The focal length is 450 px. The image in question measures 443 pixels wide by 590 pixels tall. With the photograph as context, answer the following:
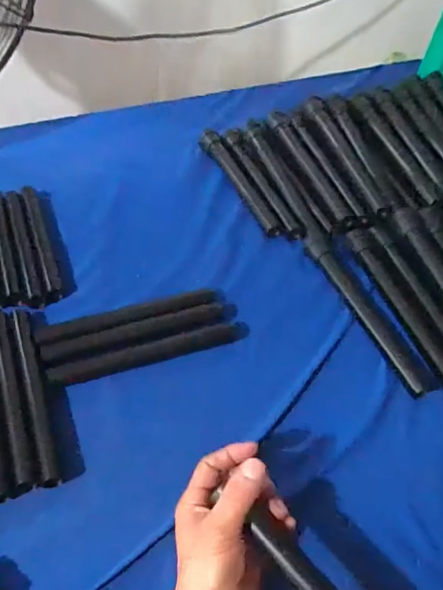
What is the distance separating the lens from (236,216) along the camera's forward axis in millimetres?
701

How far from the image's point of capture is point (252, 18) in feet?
3.770

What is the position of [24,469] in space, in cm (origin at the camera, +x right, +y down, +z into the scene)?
(-19.3, 17.2, 40.0)

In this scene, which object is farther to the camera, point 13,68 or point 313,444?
point 13,68

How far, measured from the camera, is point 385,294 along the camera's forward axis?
622mm

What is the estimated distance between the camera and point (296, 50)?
4.141ft

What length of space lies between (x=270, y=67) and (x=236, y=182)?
66.4cm

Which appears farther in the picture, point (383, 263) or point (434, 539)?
point (383, 263)

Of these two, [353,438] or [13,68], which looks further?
[13,68]

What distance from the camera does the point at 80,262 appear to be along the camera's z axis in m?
0.612

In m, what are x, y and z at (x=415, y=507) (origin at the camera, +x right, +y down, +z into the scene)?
(0.188, 0.212, 0.445)

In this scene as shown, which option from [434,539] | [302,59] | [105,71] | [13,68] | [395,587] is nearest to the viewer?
[395,587]

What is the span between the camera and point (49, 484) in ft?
1.299

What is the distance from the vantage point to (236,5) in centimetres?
114.5

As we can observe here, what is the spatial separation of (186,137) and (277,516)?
0.710 meters

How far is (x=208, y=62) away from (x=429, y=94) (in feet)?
1.928

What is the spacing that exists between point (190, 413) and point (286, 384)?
0.380ft

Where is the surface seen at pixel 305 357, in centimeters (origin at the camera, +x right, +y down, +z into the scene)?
(9.6, 7.9, 54.3)

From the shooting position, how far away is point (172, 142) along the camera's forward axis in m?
0.873

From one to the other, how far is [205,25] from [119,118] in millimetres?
350

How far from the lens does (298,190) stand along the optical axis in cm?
72.4

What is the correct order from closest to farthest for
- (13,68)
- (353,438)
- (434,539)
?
(434,539) < (353,438) < (13,68)

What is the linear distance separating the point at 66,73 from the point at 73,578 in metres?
1.037
